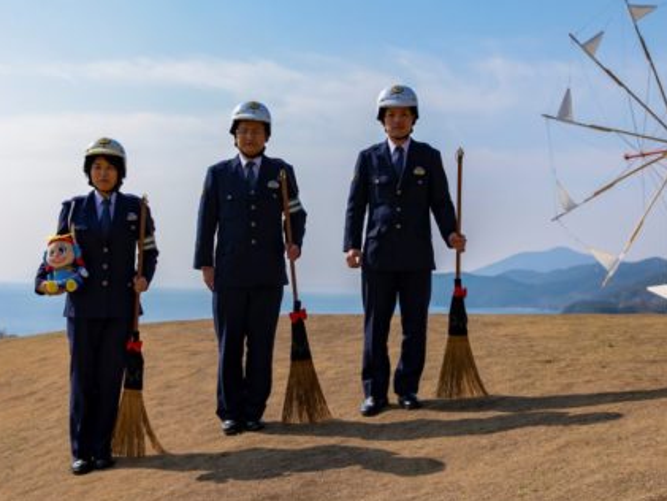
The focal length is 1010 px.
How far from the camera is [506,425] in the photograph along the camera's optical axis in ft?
22.9

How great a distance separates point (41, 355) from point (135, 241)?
23.5ft

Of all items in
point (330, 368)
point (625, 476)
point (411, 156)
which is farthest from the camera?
point (330, 368)

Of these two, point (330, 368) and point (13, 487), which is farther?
point (330, 368)

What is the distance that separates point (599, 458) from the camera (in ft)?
19.2

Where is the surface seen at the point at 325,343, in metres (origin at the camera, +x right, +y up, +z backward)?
(-0.10, -1.11, -12.23)

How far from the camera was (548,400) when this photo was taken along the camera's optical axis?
781 centimetres

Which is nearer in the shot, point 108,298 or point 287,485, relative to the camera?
point 287,485

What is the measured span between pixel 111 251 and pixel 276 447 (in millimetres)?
1832

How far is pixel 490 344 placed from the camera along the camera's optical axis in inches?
438

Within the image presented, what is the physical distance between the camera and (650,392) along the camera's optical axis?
7.66m

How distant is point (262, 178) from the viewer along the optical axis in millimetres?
7657

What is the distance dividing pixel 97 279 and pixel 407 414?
8.21 ft

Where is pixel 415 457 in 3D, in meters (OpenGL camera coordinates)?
(0.52, -1.30, -6.43)

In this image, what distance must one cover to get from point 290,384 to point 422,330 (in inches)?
42.9

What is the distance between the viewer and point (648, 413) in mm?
6852

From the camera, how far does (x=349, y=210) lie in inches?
313

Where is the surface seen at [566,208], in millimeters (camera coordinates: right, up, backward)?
(8231, 1487, -35656)

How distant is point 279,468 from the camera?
21.4 feet

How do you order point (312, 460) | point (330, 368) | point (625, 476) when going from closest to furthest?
point (625, 476)
point (312, 460)
point (330, 368)

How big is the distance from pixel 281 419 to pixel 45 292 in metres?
2.16

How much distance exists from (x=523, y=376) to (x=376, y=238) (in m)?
2.15

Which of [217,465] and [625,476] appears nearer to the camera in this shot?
[625,476]
